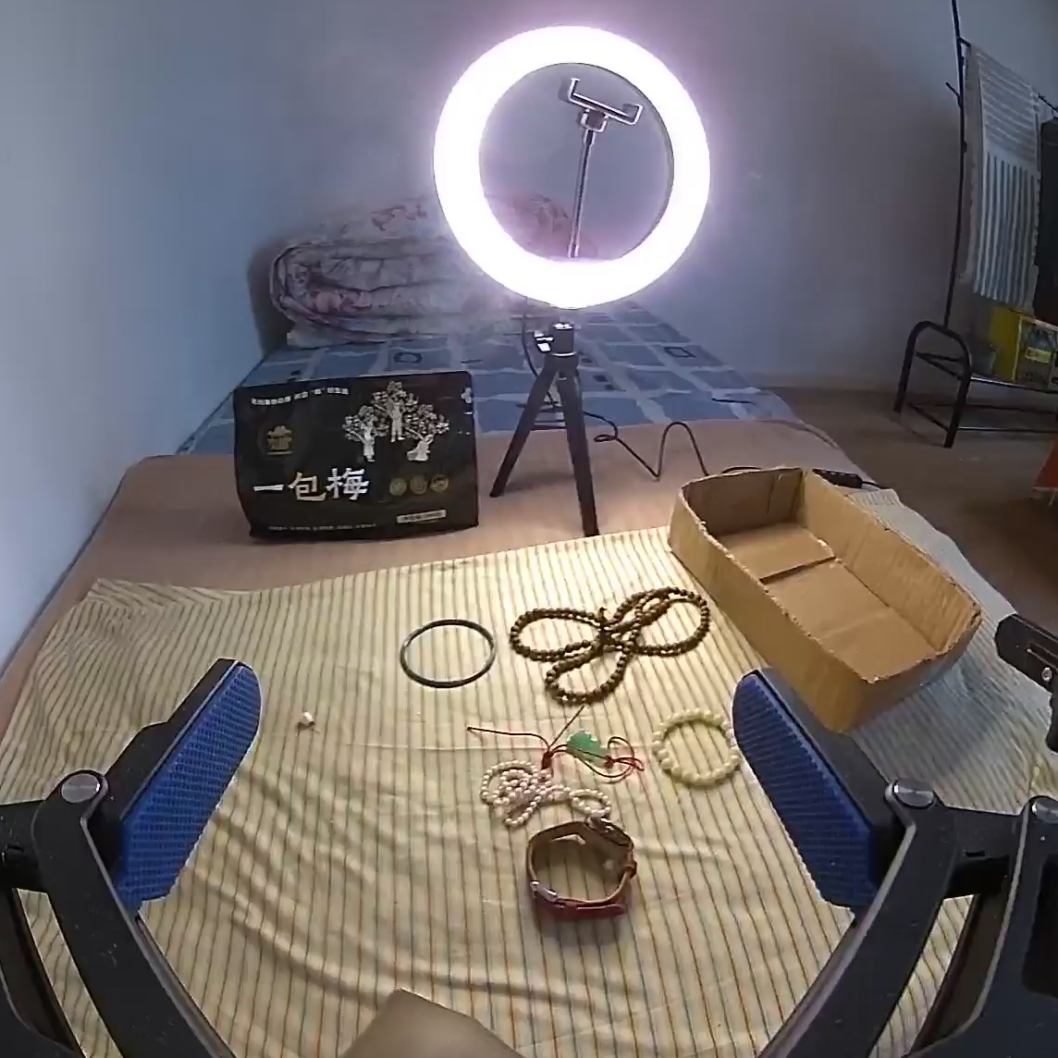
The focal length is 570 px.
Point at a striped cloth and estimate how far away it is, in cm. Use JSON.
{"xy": [352, 867], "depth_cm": 26.6}
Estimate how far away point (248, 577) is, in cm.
49.4
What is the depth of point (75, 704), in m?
0.342
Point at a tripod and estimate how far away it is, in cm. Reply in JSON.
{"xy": [559, 350], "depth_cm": 51.9}
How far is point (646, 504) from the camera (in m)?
0.600
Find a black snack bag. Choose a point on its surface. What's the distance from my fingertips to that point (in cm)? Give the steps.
Where the fingertips would meet: at (489, 655), depth: about 13.1 cm
Black snack bag: at (362, 459), depth: about 53.0 cm
Forward = object depth - fingertip depth = 53.0 - 13.1 = 39.9 cm
Right of the fingertips: about -12.0 cm
Down from the fingertips: about -8.0 cm
Distance = sqrt(forward^2 + right^2 + down^2) = sqrt(39.9^2 + (-12.0)^2 + (-8.0)^2) = 42.4 cm
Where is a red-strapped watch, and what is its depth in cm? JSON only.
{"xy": [599, 838], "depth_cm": 26.8}
